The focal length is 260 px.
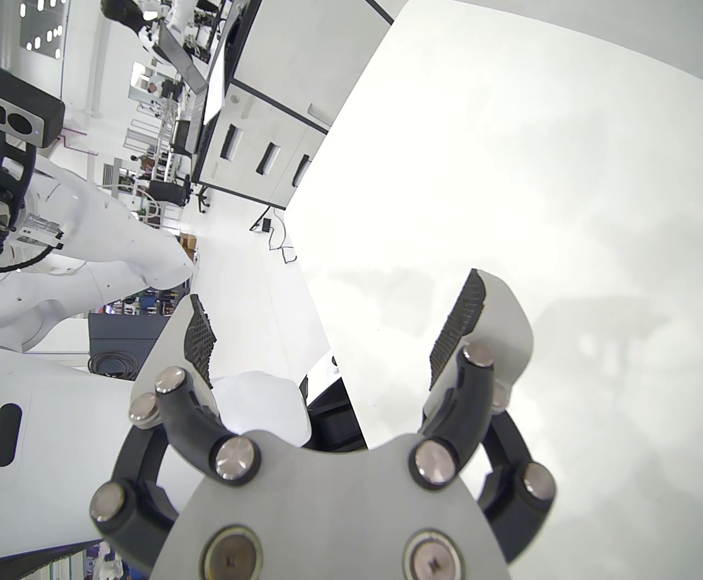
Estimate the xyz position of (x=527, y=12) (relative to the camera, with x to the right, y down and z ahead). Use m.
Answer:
(0.791, -1.144, 0.995)

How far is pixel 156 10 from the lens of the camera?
1.39m

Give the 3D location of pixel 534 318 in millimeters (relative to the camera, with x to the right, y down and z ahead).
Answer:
(215, 43, 287)

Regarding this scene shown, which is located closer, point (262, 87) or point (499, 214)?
point (499, 214)

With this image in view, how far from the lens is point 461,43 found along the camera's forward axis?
400mm

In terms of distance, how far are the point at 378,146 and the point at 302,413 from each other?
569 millimetres

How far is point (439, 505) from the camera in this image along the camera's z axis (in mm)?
51

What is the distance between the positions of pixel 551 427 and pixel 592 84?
37.8 centimetres

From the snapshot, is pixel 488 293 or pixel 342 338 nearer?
pixel 488 293

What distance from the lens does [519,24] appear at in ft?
1.08

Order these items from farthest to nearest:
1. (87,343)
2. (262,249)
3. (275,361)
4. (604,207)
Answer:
1. (87,343)
2. (262,249)
3. (275,361)
4. (604,207)

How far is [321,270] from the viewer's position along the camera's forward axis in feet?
2.00

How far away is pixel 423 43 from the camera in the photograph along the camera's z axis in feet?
1.50

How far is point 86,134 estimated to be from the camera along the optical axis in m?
4.53

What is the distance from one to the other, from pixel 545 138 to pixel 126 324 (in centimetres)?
474.9

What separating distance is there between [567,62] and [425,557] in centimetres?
46.8

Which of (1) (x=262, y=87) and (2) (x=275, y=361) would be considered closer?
(1) (x=262, y=87)

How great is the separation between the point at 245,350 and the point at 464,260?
100.43 inches

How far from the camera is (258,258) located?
2.57 meters

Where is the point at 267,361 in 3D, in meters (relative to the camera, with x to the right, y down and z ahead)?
(-0.630, 0.676, 2.182)

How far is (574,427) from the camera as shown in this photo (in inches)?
9.64

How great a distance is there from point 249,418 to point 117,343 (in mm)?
4369

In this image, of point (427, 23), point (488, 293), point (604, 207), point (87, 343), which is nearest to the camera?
point (488, 293)
